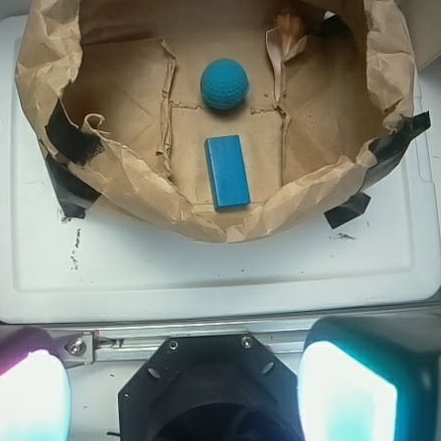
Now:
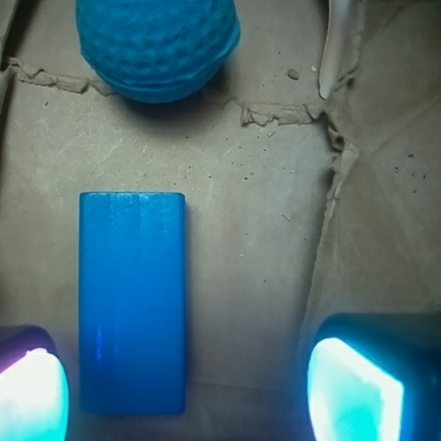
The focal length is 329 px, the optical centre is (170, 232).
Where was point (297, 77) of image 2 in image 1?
[267, 96]
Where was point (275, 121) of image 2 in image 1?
[262, 111]
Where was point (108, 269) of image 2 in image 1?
[219, 160]
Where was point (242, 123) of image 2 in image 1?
[251, 113]
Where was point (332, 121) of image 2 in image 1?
[281, 108]
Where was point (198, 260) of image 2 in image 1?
[244, 159]
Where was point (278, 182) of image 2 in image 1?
[266, 130]
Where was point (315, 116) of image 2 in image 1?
[275, 107]
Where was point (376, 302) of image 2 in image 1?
[306, 164]
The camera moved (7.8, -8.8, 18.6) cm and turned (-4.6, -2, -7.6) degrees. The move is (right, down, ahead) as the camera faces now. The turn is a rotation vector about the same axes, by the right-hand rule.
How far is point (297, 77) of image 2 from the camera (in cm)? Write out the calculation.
Match in image 1: (267, 96)
Lens distortion: small
Without the rotation = (267, 96) rotated by (4.6, 2, 7.6) degrees = (303, 78)
Parallax in x = 303 - 297 = 6 px, too small to triangulate
Depth: about 9.9 cm
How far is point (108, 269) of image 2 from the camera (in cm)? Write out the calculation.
Match in image 1: (219, 160)
Lens distortion: small
Without the rotation = (219, 160) rotated by (4.6, 2, 7.6) degrees = (243, 139)
Parallax in x = 243 - 108 = 135 px
Pixels from centre = 243 - 170 = 73 px
Depth = (focal length * move right - pixels from centre * move ahead) / parallax = (329 * 7.8 - 73 * 18.6) / 135 = (2566.2 - 1357.8) / 135 = 1208.4 / 135 = 9.0 cm
